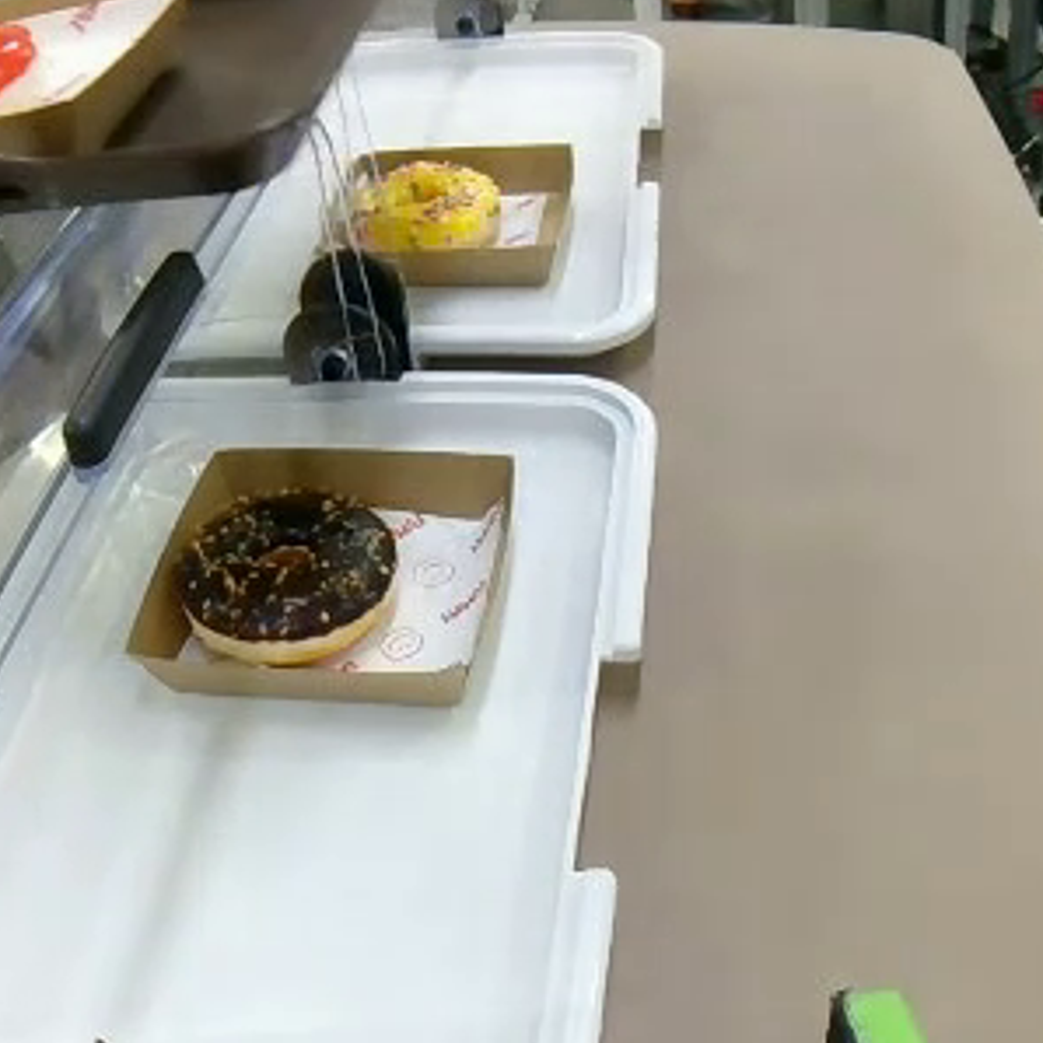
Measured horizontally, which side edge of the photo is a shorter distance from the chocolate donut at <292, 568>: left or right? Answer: left
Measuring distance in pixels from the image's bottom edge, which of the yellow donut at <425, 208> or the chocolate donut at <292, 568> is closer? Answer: the chocolate donut
